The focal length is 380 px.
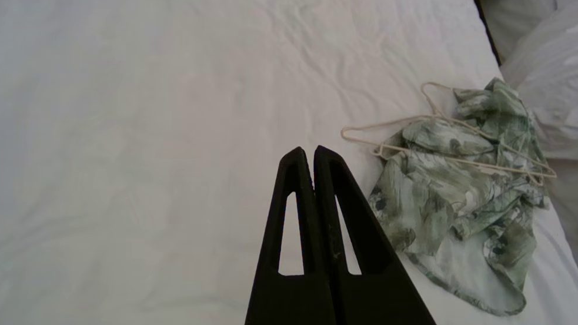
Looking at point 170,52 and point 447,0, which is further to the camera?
point 447,0

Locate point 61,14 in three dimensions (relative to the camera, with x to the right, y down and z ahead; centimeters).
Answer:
(-31.8, -20.7, 52.6)

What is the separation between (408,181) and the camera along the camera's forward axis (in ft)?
1.842

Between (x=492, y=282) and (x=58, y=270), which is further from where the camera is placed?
(x=492, y=282)

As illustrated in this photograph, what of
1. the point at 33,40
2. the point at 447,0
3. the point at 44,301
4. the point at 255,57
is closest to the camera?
the point at 44,301

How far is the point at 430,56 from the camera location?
88.3 centimetres

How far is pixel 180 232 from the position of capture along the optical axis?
433 millimetres

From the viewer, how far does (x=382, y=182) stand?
570 millimetres

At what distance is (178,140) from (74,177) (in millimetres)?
133

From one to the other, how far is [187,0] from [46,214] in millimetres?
423

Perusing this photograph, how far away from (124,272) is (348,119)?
430 mm

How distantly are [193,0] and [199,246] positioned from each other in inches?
16.93

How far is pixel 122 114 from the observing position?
486 mm

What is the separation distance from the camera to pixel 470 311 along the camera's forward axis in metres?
0.539

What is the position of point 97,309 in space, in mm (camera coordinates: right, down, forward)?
(-185, 142, 354)

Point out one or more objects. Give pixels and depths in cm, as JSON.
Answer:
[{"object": "shirt", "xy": [459, 195], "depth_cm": 55.9}]

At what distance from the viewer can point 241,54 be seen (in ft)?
2.077

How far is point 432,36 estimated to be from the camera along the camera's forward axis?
94.1cm
